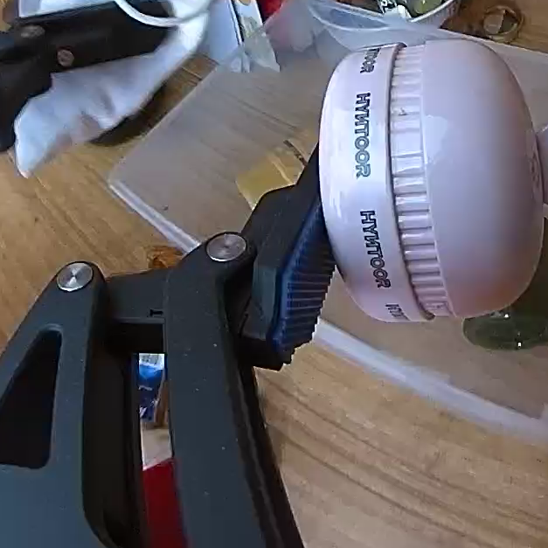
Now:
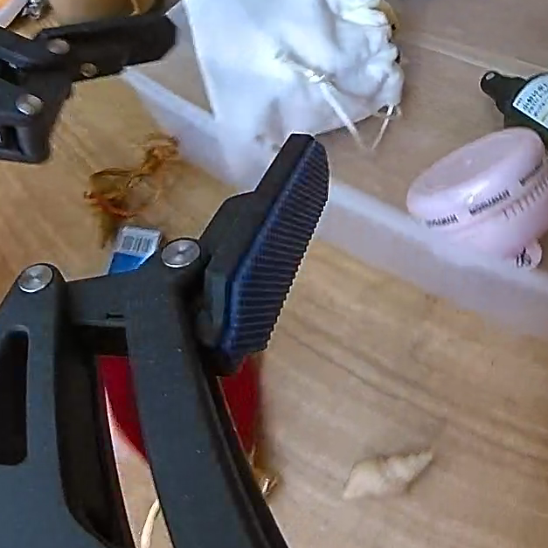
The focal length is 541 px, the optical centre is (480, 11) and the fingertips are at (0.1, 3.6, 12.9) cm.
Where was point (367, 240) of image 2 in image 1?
[380, 357]
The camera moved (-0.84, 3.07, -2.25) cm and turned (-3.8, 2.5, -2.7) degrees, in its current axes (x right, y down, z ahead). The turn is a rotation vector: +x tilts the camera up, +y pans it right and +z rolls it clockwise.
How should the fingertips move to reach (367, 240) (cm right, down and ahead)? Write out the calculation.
In image 1: (380, 357)
Lens distortion: too large to triangulate
Depth by eye ≈ 20.3 cm
Right of the camera ≈ -4.6 cm
Down from the camera ≈ 9.4 cm
Offset = (right, down, depth) − fingertips = (-4.6, 9.4, 20.3) − (0.1, 3.6, 12.9) = (-4.7, 5.8, 7.4) cm
Would the fingertips close on that exact spot? no
